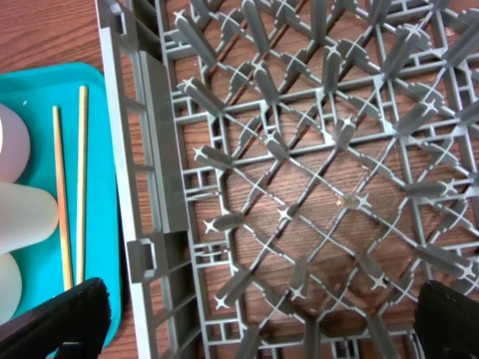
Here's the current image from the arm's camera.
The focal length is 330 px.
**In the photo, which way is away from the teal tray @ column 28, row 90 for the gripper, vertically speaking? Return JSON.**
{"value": "down"}

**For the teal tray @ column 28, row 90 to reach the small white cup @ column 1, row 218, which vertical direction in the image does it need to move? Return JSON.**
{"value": "down"}

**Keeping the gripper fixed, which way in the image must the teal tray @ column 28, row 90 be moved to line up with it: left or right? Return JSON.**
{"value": "right"}

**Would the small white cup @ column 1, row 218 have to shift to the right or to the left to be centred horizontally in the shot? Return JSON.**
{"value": "right"}

